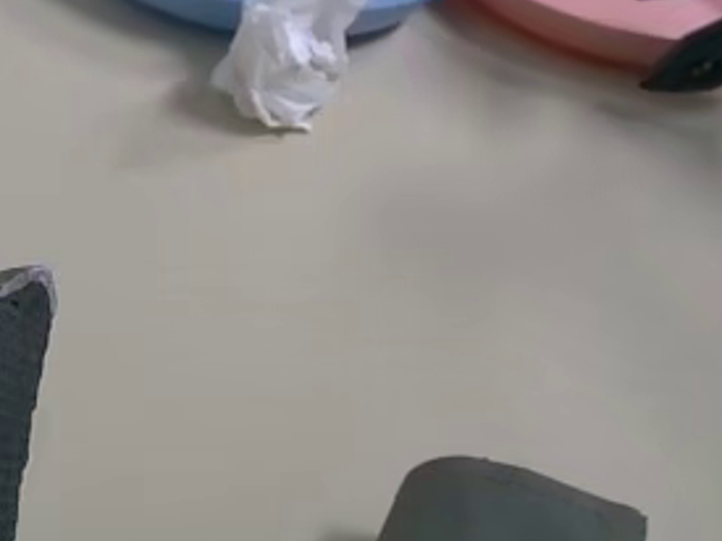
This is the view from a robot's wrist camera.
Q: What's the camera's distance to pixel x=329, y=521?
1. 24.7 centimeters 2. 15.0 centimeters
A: 1
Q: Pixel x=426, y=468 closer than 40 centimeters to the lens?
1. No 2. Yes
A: 2
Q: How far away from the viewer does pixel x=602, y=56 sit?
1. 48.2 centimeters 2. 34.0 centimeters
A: 1
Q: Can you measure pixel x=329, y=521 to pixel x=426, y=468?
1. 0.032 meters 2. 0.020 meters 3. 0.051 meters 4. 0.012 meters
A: 1
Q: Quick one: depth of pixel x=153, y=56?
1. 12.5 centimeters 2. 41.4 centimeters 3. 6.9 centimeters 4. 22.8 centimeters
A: 2
